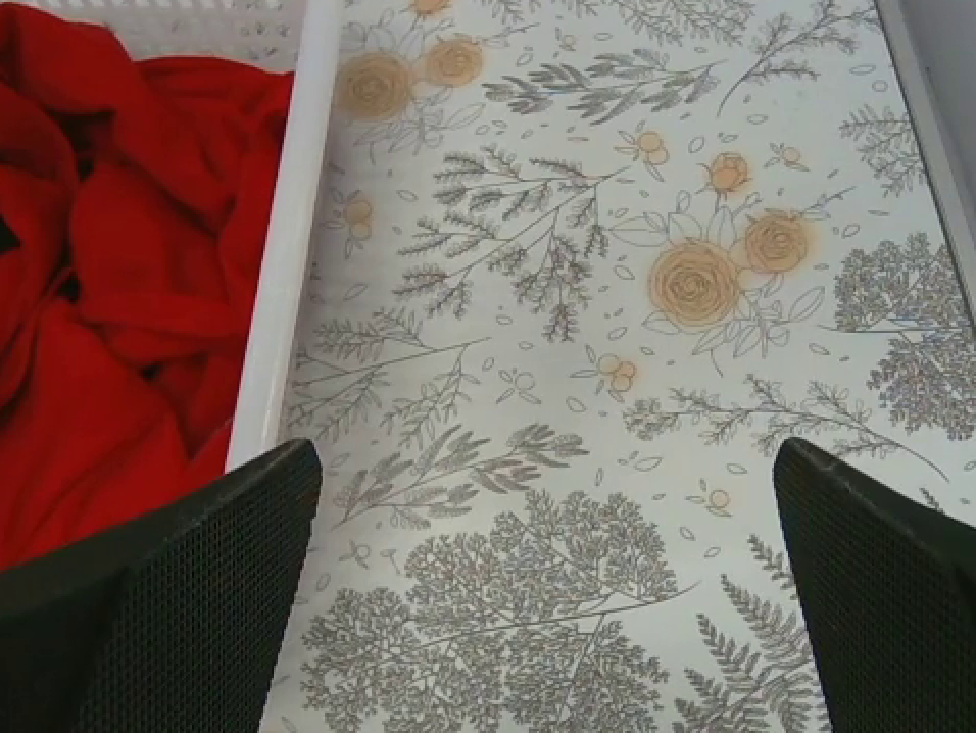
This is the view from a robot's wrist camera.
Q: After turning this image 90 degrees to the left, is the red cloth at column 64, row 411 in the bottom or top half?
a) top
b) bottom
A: b
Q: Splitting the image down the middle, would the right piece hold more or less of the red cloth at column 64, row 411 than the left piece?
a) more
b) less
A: b
